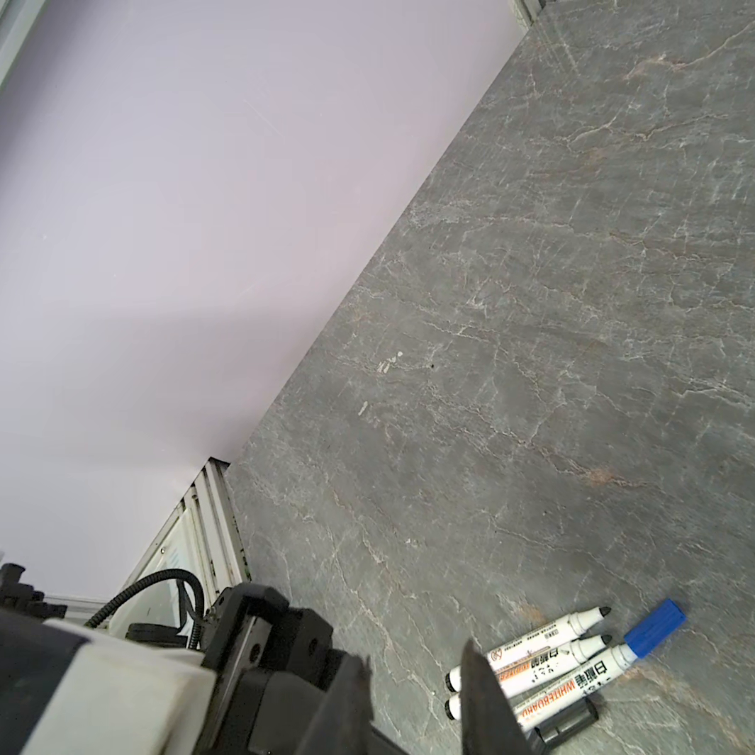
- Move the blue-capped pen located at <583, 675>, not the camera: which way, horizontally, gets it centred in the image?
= left
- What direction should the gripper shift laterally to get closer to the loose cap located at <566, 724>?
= right
